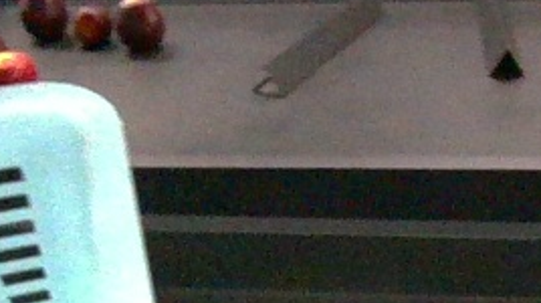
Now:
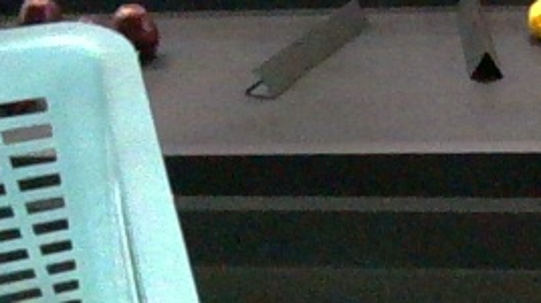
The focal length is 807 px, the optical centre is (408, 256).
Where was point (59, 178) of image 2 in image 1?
[38, 249]
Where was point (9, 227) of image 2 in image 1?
out of view
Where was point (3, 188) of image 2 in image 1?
out of view
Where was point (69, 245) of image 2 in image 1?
out of view
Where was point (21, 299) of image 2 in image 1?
out of view
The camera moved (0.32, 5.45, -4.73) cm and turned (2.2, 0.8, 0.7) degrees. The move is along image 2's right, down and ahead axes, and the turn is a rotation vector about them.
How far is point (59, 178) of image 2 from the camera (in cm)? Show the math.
In image 1: (38, 249)
Lens distortion: small
Corrected for the turn = (38, 249) rotated by (-2.2, -0.8, -0.7) degrees = (24, 285)
Disparity in y = 285 − 178 = 107 px
Pixels from centre = 285 − 256 = 29 px
Depth = (focal length × move down − pixels from centre × move ahead) / disparity = (807 × 5.45 − 29 × (-4.73)) / 107 = (4398.15 − (-137.17)) / 107 = 4535.32 / 107 = 42.4 cm
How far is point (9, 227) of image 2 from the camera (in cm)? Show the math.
In image 1: out of view, so can't triangulate
Depth by eye ≈ 43.8 cm
